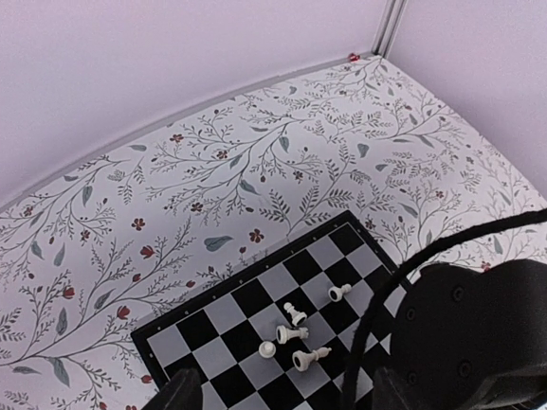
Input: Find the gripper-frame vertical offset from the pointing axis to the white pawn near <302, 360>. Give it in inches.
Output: Down 5.5in
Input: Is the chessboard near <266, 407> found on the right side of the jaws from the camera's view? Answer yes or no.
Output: No
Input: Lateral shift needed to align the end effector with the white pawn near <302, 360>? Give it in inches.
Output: Right 0.5in
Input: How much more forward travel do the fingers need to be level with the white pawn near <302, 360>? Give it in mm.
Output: 130mm
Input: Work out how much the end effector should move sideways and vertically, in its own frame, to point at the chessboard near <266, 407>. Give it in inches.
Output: Left 0.7in and down 6.9in
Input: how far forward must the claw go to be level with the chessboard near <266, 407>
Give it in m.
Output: 0.100m
